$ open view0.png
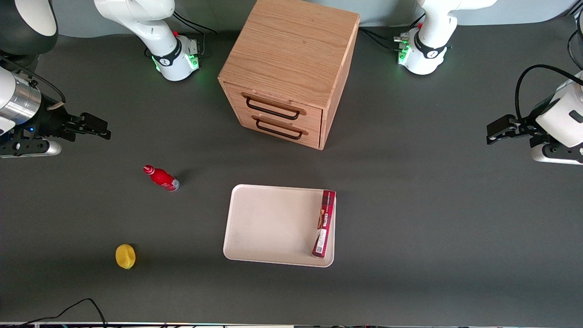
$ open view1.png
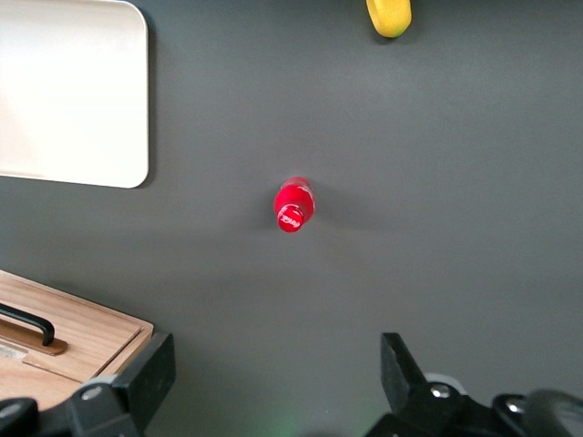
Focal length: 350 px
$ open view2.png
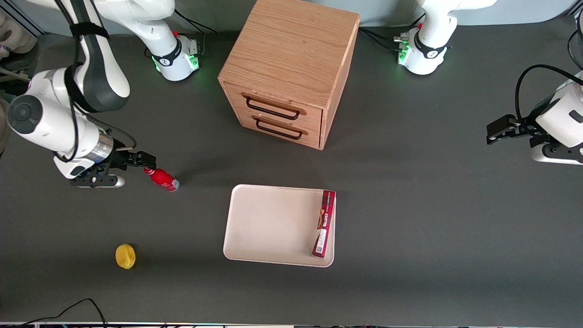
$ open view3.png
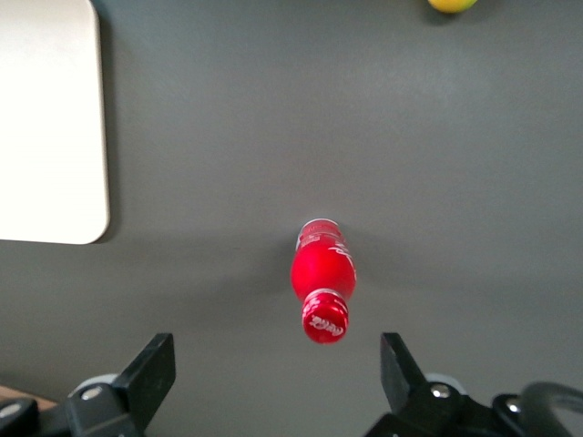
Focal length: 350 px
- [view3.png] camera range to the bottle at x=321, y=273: 22.3 cm
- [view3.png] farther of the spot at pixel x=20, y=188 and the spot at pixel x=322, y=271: the spot at pixel x=20, y=188
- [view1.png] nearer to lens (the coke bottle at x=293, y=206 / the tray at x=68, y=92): the coke bottle
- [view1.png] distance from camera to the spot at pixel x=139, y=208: 55.6 cm
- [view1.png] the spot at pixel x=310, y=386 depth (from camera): 61.7 cm
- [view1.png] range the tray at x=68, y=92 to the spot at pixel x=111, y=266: 27.7 cm
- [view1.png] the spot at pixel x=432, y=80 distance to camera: 50.0 cm
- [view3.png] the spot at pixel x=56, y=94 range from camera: 35.6 cm
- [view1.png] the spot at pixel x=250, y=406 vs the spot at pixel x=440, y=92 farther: the spot at pixel x=250, y=406
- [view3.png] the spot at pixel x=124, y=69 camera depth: 35.1 cm
